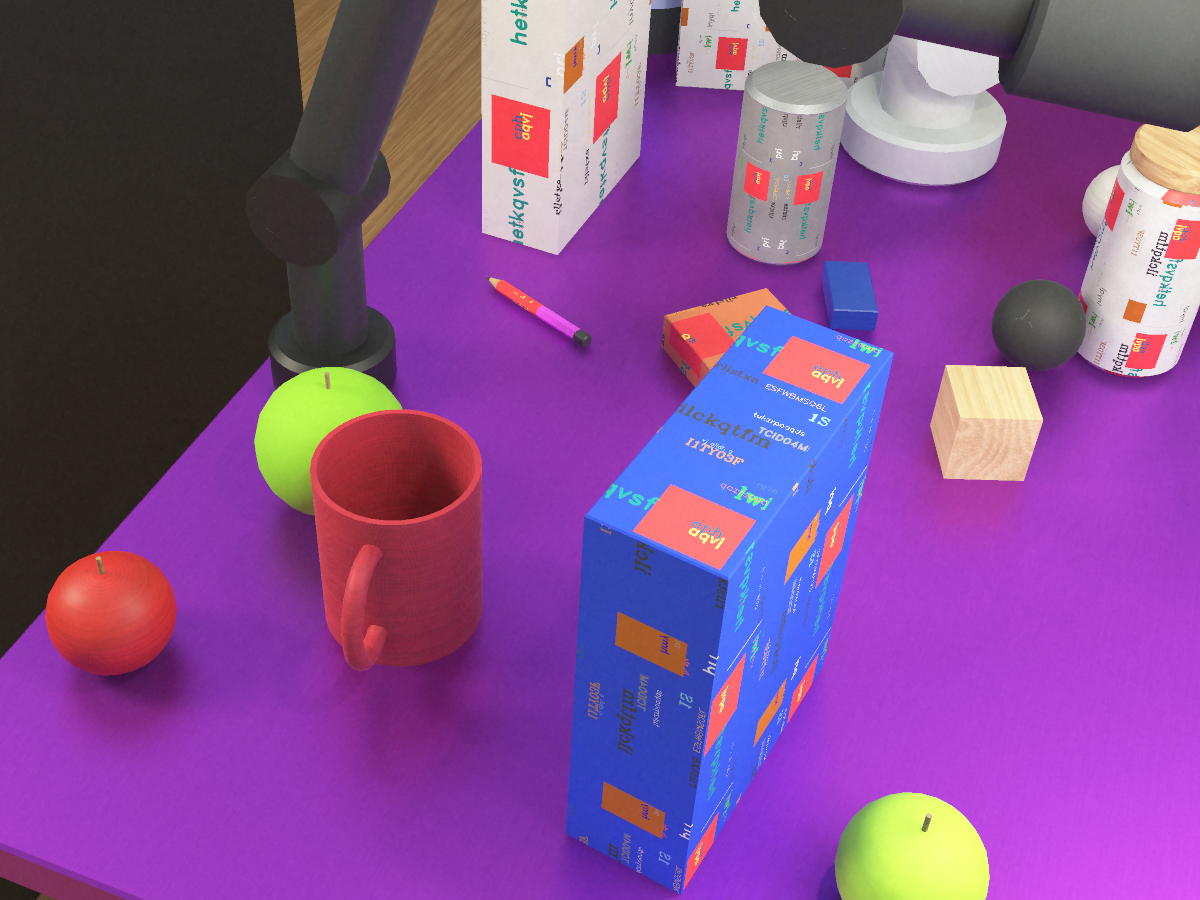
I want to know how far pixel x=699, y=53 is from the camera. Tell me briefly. In this image, the depth of pixel x=699, y=53 is roughly 119.4 cm.
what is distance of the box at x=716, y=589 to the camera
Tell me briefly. The camera is separated from the box at x=716, y=589 by 54.7 cm.
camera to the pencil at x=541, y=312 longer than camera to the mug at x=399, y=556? Yes
